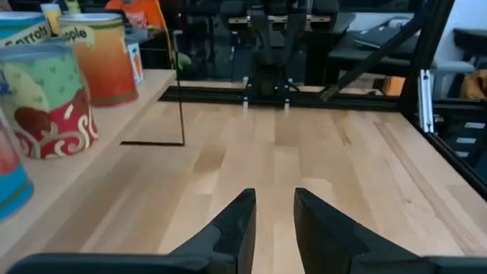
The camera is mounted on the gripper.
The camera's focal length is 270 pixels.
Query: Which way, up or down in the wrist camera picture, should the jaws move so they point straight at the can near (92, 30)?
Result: up
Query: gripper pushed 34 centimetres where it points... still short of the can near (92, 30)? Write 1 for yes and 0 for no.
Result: 0
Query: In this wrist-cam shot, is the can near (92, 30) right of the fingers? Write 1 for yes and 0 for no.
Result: 0
